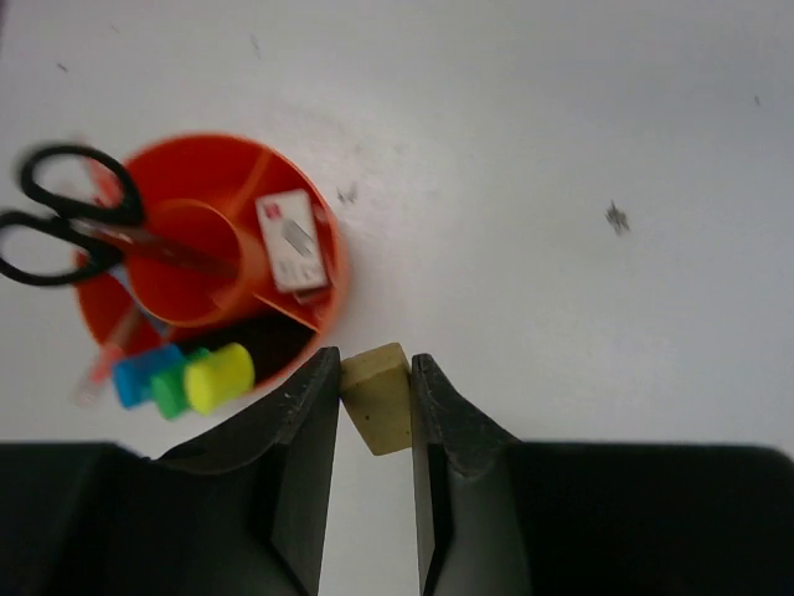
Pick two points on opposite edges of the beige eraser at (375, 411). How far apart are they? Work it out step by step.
Physical size ≈ 3.3 cm
Endpoints: (373, 349), (378, 454)
Size in pixels = √((378 - 373)² + (454 - 349)²) = 105 px
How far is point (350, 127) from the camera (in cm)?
35.5
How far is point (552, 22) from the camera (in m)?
0.350
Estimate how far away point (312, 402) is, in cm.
10.1
